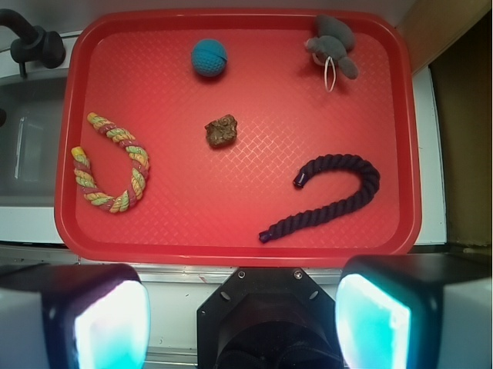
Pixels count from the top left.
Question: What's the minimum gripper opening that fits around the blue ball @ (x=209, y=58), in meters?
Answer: about 0.040 meters

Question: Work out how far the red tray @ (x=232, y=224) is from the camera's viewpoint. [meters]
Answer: about 0.295 meters

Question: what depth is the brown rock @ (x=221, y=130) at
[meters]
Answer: about 0.288 meters

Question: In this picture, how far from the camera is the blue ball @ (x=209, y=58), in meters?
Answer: about 0.280 meters

